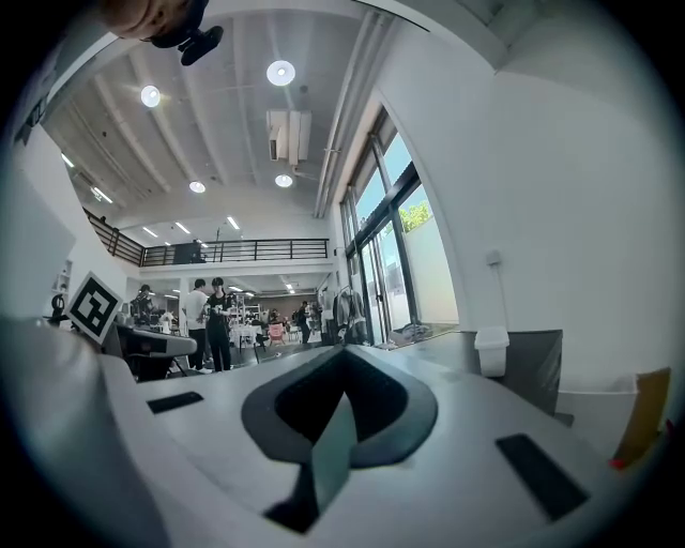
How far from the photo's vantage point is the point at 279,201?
5551mm

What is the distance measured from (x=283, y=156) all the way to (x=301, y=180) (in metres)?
1.192

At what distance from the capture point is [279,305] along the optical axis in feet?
18.870

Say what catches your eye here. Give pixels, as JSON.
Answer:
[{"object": "machine", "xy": [523, 368]}]

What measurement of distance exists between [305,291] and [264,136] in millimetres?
5234

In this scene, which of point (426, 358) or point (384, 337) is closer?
point (426, 358)

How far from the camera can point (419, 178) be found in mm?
1724

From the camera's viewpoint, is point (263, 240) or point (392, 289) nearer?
point (392, 289)

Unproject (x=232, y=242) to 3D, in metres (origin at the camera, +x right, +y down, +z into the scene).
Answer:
(-4.072, -0.967, 5.062)

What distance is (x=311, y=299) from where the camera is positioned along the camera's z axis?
6.100 m

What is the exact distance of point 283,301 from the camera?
19.059 ft

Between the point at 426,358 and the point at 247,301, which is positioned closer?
the point at 426,358

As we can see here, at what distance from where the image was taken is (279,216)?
5526mm

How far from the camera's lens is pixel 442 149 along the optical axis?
104.5 centimetres

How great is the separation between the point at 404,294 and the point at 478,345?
2.077m

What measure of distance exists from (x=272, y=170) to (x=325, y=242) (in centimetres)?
310.7

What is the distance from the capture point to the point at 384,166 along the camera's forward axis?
2.538 metres

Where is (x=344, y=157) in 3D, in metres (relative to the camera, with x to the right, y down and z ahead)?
(-0.056, -2.783, 3.563)
